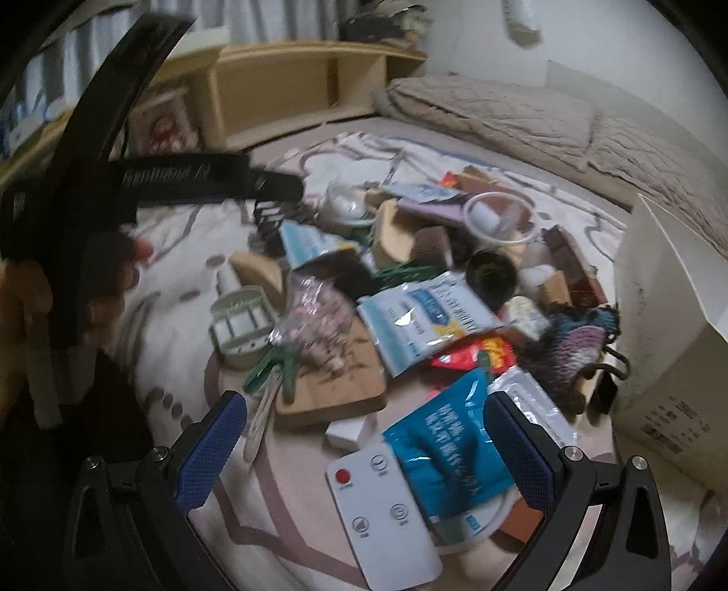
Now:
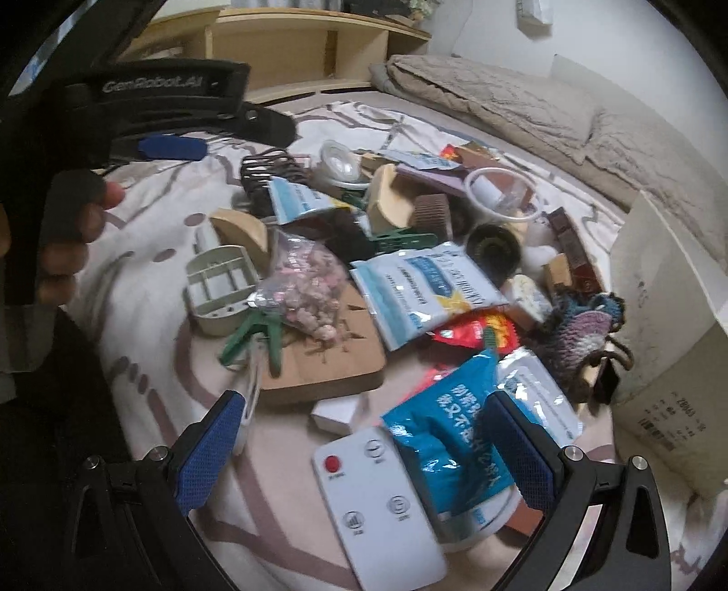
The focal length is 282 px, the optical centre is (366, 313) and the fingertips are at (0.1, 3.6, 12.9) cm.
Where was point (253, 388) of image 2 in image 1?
[269, 413]
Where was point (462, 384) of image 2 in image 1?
[449, 403]
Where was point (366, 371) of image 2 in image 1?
[368, 396]
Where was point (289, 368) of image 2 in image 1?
[302, 396]
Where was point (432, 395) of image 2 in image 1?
[423, 414]
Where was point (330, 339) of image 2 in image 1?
[339, 369]
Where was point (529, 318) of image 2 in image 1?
[524, 338]
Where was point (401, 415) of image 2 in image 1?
[399, 432]
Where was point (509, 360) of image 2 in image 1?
[502, 379]
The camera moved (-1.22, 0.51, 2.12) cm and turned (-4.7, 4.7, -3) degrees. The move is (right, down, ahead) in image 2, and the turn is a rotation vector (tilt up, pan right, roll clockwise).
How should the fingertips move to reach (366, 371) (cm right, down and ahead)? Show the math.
In image 1: (368, 396)
Lens distortion: small
With the camera's turn undone = (368, 396) rotated by (4.7, -4.7, 3) degrees = (341, 371)
Parallax in x = 341 − 366 = -25 px
Pixels from centre = 341 − 366 = -25 px
Depth = (focal length × move right − pixels from centre × move ahead) ÷ parallax = (282 × (-1.22) − (-25) × 2.12) ÷ (-25) = (-344.04 − (-53)) ÷ (-25) = -291.04 ÷ (-25) = 11.6 cm
Right of the camera = (x − centre x) × depth ÷ focal length = (366 − 366) × 11.6 ÷ 282 = 0.0 cm
Down from the camera = (y − centre y) × depth ÷ focal length = (371 − 313) × 11.6 ÷ 282 = 2.4 cm
Offset = (right, down, depth) − fingertips = (0.0, 2.4, 11.6) − (0.1, 3.6, 12.9) = (-0.1, -1.2, -1.3) cm
Between the fingers? maybe
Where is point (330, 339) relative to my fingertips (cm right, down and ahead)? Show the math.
In image 1: (339, 369)
Lens distortion: small
With the camera's turn undone = (339, 369) rotated by (4.7, -4.7, 3) degrees = (314, 344)
Parallax in x = 314 − 330 = -16 px
Pixels from centre = 314 − 366 = -52 px
Depth = (focal length × move right − pixels from centre × move ahead) ÷ parallax = (282 × (-1.22) − (-52) × 2.12) ÷ (-16) = (-344.04 − (-110.24)) ÷ (-16) = -233.8 ÷ (-16) = 14.6 cm
Right of the camera = (x − centre x) × depth ÷ focal length = (330 − 366) × 14.6 ÷ 282 = -1.9 cm
Down from the camera = (y − centre y) × depth ÷ focal length = (339 − 313) × 14.6 ÷ 282 = 1.3 cm
Offset = (right, down, depth) − fingertips = (-1.9, 1.3, 14.6) − (0.1, 3.6, 12.9) = (-2.0, -2.3, 1.7) cm
Between the fingers? no
